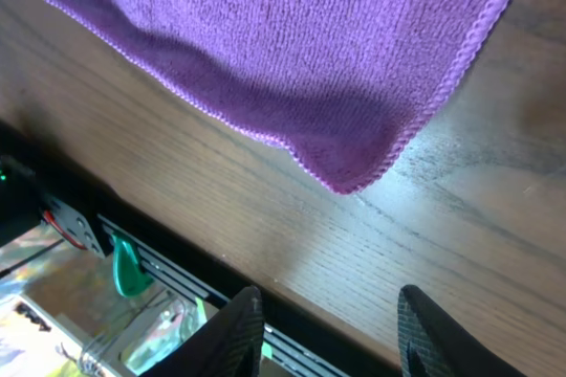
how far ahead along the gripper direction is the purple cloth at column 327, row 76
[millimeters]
That'd be 60 millimeters.
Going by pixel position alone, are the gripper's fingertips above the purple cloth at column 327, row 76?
No.
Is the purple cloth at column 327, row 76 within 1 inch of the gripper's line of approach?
No
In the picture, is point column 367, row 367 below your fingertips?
Yes.
